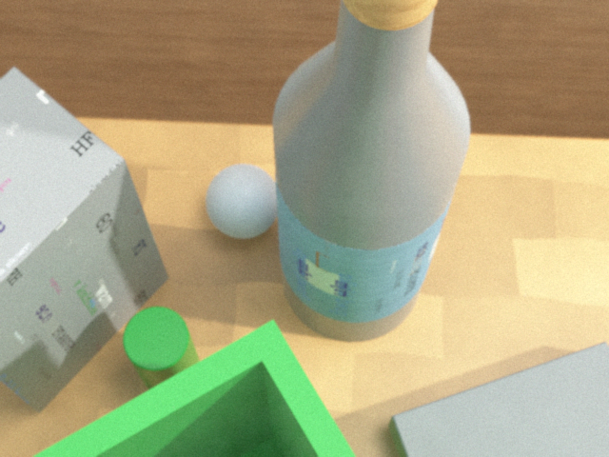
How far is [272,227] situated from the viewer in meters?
0.615

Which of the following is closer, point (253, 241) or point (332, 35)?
point (253, 241)

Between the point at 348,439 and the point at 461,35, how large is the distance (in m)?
0.457

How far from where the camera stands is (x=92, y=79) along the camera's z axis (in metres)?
1.034

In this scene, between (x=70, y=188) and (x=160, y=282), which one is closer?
(x=70, y=188)

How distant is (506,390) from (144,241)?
193mm

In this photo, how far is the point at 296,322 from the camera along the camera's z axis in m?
0.597

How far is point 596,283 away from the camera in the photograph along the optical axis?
604 millimetres

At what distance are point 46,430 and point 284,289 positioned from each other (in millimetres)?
143

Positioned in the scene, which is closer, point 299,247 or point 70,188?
point 70,188

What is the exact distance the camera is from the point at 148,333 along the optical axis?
1.729 feet

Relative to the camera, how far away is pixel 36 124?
45.9 centimetres

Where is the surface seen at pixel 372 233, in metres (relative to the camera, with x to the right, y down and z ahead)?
(0.026, 0.002, 0.434)

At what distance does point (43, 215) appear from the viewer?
0.445 m

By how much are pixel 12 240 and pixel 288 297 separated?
0.182 m

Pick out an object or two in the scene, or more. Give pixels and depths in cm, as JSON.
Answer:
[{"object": "ball", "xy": [242, 201], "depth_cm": 57.9}]

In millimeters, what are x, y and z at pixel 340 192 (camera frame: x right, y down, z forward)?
(13, -13, 412)

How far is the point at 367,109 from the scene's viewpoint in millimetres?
380
